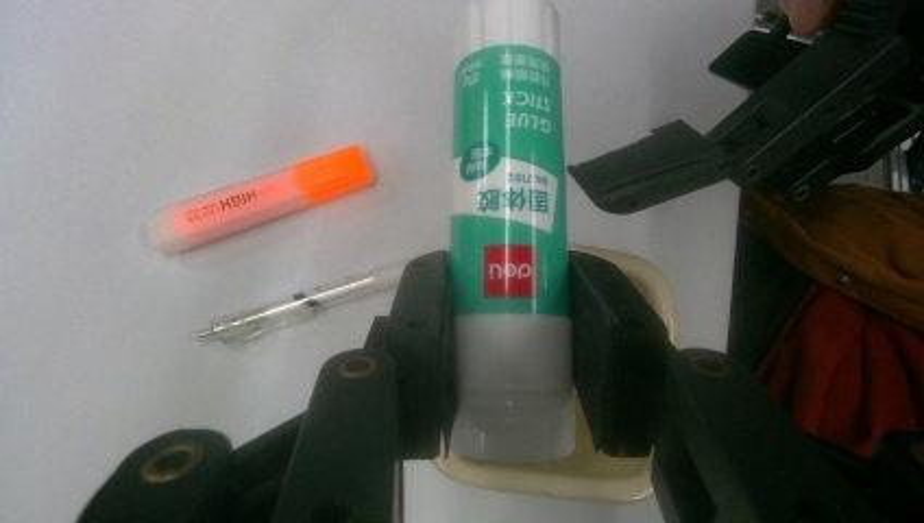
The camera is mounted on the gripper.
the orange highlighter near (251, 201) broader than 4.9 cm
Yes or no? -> no
